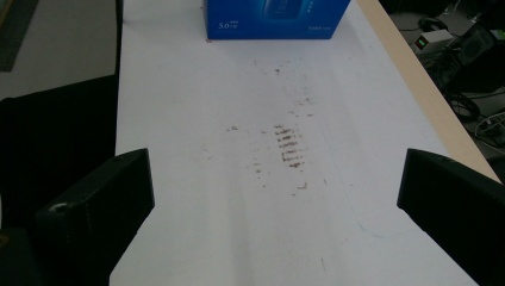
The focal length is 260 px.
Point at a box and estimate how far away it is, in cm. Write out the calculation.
Pixel: (276, 19)
Endpoints: (205, 20), (340, 20)
Size in pixels = 340 - 205 = 135 px
Actual size ≈ 24.6 cm
Depth = focal length · actual size / size in pixels = 260 · 24.6 / 135 = 47.4 cm
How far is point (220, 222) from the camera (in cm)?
31.7
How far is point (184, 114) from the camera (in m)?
0.384
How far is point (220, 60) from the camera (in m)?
0.448
